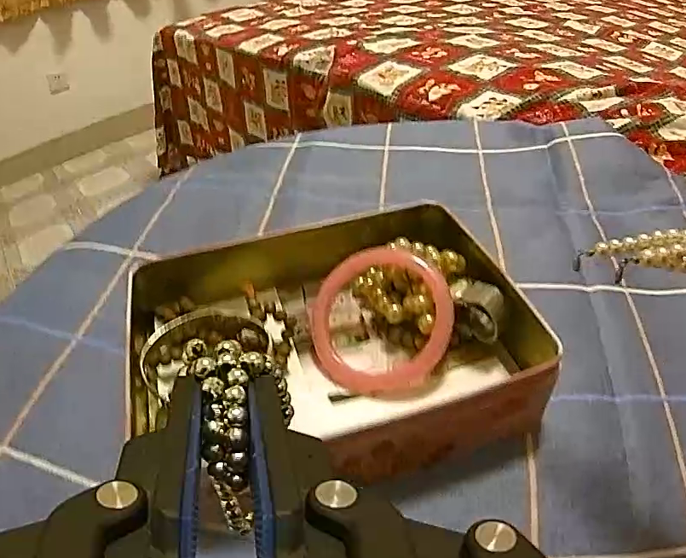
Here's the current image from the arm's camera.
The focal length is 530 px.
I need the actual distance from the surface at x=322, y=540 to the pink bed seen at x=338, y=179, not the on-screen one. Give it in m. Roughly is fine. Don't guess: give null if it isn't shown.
null
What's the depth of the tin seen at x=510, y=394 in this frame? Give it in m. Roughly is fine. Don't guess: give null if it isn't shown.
Approximately 0.22 m.
